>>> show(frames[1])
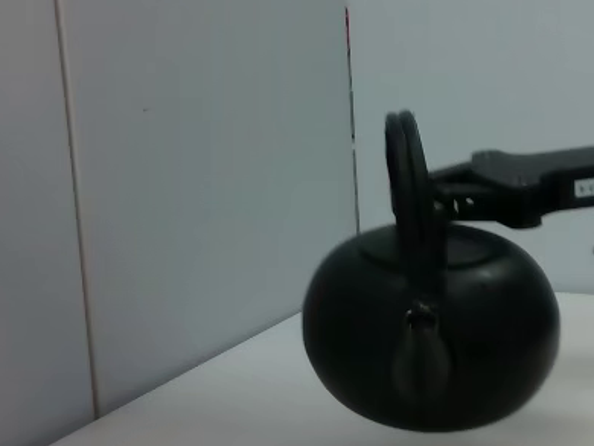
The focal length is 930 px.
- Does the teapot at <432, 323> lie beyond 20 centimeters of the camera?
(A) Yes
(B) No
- A
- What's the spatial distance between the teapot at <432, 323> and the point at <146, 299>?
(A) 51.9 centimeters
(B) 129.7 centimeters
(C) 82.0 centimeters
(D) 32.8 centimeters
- D
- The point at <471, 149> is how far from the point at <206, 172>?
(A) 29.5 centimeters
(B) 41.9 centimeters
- A
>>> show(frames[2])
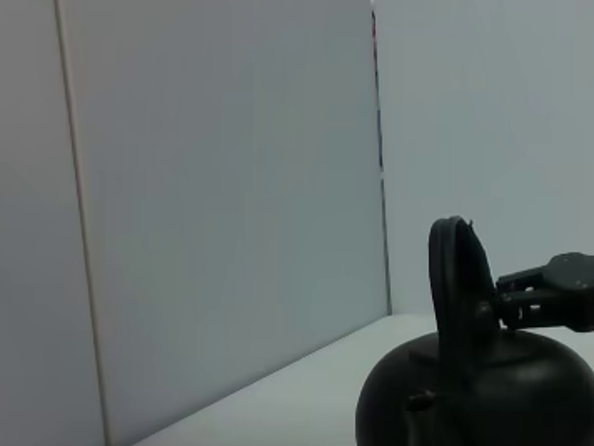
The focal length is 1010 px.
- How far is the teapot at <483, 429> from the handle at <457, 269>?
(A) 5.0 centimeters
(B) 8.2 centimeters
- B
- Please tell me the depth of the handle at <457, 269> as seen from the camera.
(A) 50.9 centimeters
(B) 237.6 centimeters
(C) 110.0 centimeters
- A
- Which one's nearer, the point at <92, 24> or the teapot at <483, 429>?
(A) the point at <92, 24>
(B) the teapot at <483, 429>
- B
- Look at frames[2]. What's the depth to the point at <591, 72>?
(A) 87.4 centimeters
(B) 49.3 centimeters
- A
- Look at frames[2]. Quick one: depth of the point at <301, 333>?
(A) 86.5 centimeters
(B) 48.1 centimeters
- A
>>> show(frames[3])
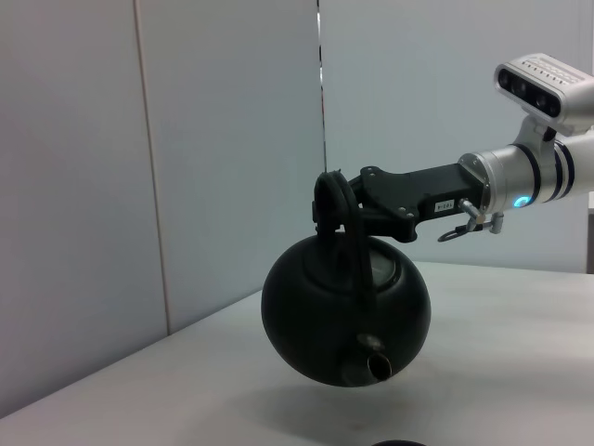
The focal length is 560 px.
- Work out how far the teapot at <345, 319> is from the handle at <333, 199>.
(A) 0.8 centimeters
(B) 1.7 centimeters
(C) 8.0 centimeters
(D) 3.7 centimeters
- C
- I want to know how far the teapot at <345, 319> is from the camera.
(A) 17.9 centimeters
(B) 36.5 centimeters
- B
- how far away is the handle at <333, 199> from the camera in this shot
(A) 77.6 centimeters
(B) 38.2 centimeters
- B
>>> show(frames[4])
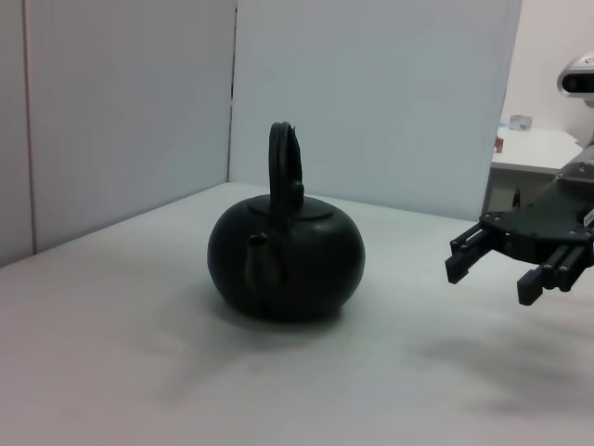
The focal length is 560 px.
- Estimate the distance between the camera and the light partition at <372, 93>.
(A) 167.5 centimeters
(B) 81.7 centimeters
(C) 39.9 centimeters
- B
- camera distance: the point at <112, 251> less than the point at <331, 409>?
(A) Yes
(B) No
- B
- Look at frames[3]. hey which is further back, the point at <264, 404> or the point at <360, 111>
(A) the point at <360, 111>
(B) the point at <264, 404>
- A
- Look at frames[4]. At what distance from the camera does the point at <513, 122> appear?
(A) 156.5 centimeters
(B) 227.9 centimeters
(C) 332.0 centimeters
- B
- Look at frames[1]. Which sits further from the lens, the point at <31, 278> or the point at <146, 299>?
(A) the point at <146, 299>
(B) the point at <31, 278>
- A
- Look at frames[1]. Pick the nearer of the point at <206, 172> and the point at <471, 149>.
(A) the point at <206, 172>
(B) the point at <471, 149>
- A
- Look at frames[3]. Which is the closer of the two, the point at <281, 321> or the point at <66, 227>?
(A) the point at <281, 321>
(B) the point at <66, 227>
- A
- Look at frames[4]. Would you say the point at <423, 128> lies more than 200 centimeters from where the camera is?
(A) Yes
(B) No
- B
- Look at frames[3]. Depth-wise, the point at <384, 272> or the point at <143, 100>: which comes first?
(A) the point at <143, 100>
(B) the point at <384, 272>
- B
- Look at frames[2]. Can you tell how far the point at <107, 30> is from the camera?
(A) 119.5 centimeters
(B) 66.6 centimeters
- B
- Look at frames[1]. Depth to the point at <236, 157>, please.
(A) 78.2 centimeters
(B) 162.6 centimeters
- A
